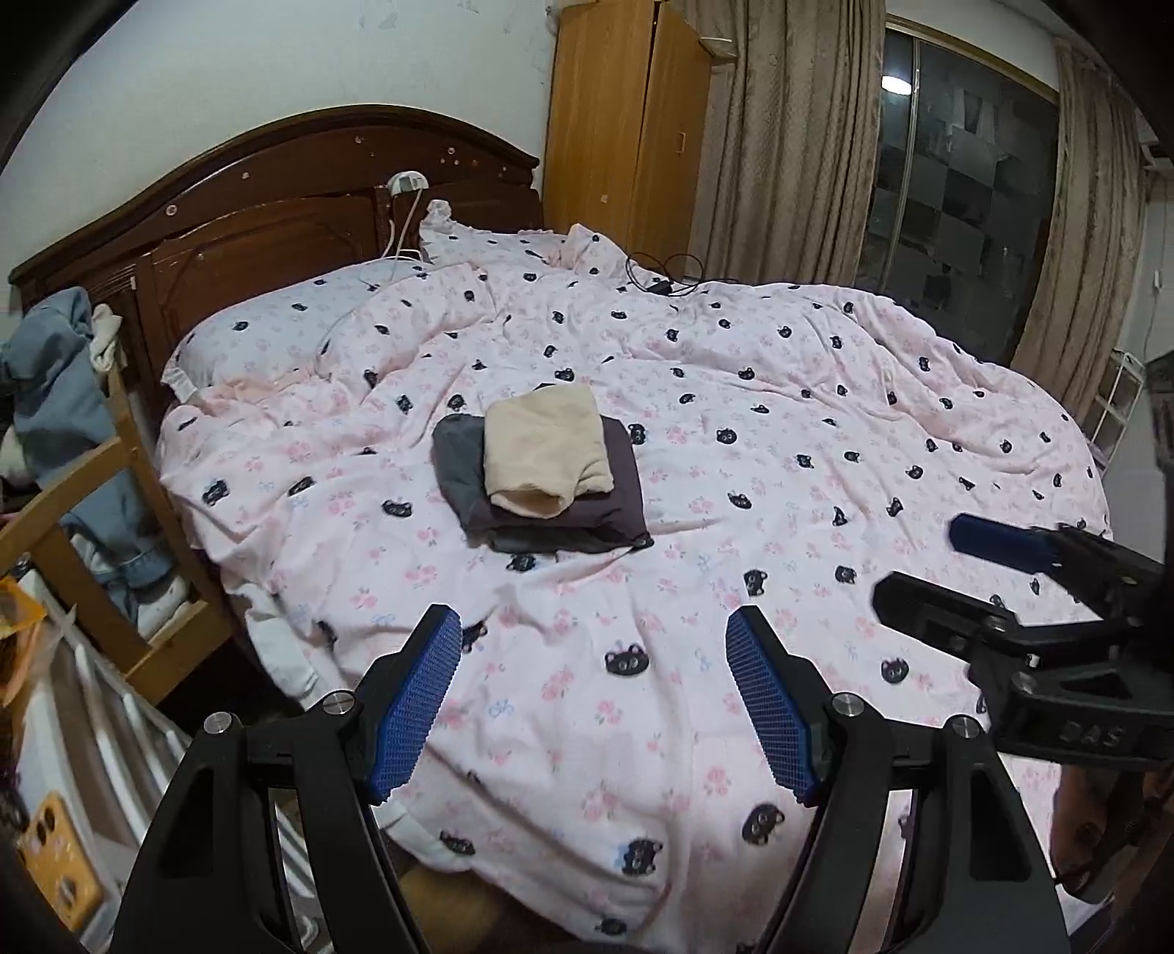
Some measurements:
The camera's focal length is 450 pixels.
The cream garment at x=544, y=439 is approximately 11.1 cm in width.
The distance between the lens and the dark wooden headboard at x=287, y=203 is 72.6 cm.
Measured from the camera, the dark garment at x=601, y=521 is 40.1 cm away.
